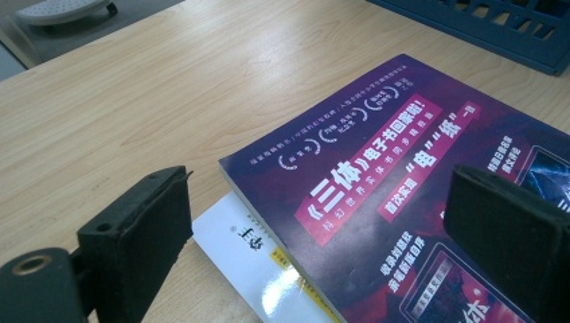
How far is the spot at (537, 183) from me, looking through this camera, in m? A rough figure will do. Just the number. 0.16
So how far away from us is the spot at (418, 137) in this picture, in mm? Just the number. 183
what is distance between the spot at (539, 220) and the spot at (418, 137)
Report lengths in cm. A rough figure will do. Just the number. 13
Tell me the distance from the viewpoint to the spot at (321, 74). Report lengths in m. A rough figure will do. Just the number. 0.27
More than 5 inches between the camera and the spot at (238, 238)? Yes.
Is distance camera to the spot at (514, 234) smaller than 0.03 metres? No.
